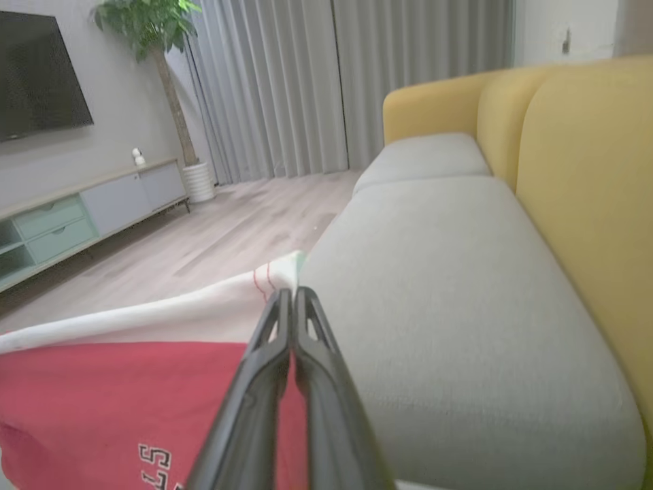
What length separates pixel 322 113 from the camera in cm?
350.7

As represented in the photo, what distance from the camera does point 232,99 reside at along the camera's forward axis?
3.644 meters

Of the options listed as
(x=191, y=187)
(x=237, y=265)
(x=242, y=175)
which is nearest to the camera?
(x=237, y=265)

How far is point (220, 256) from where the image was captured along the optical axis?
1.899 metres

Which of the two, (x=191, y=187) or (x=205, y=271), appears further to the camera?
(x=191, y=187)

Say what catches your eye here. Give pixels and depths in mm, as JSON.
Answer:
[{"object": "garment", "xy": [126, 401], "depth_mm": 140}]

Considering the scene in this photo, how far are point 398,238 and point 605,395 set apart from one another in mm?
501

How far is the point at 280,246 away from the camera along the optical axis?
6.281 feet

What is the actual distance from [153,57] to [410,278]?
349.1 cm

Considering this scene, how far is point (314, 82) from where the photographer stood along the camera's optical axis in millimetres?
3398

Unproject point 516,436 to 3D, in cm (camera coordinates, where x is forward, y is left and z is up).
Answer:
(40.0, -22.6, -22.8)

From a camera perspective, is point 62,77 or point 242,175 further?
point 242,175

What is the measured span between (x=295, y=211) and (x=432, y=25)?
200.9 centimetres

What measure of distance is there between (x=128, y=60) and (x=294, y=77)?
1.515 m

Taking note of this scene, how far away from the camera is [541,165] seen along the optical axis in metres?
0.972

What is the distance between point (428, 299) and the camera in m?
0.595

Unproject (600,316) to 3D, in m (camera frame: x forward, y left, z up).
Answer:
(0.567, -0.440, -0.115)

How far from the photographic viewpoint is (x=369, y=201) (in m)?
1.217
